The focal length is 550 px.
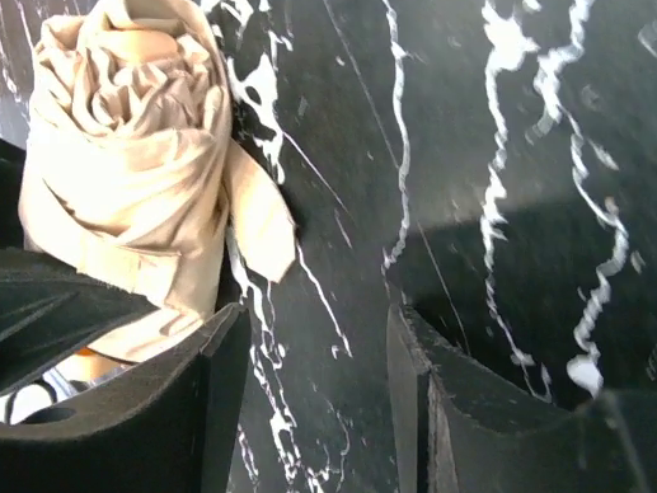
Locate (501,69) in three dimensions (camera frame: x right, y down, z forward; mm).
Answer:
(34, -35, 108)

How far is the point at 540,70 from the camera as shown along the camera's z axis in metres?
0.10

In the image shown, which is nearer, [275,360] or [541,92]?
[541,92]

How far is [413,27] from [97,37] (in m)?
0.10

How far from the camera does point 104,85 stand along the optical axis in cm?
15.9

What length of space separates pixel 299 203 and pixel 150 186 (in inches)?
1.77

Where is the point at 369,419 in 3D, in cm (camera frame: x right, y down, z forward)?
(1.3, 5.6, 17.8)

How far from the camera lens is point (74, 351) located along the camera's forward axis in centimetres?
21.6

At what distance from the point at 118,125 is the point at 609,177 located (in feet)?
0.41

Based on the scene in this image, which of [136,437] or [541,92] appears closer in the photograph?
[136,437]

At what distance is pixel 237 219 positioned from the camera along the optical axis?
19.0 cm

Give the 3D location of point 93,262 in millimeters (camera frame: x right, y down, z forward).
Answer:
(-79, 5, 188)

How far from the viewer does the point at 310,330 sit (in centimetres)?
19.1

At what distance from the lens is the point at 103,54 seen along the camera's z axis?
161mm

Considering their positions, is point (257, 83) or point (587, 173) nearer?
point (587, 173)

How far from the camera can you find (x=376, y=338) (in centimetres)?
16.3

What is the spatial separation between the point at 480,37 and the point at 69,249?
5.82 inches

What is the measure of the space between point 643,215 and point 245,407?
20.1cm

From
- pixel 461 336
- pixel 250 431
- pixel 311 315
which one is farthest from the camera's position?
pixel 250 431

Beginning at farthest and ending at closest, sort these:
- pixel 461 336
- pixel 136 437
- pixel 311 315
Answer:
pixel 311 315
pixel 461 336
pixel 136 437

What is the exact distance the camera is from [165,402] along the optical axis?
3.33 inches

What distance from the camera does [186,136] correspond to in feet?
0.53

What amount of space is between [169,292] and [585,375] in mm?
141
